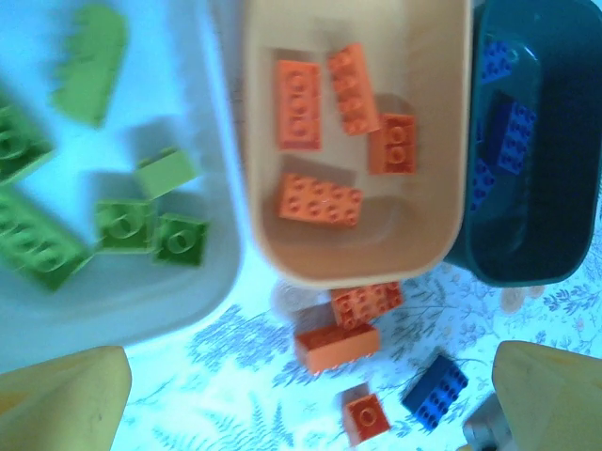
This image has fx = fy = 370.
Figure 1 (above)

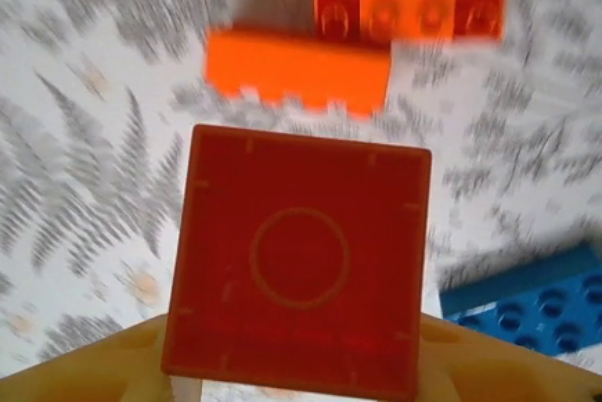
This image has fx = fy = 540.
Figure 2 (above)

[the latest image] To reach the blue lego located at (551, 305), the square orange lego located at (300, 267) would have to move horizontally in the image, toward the right.
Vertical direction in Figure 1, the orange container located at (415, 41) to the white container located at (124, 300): down.
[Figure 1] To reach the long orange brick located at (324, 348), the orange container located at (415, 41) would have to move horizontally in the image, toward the left.
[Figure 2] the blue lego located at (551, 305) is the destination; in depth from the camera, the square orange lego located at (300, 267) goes farther
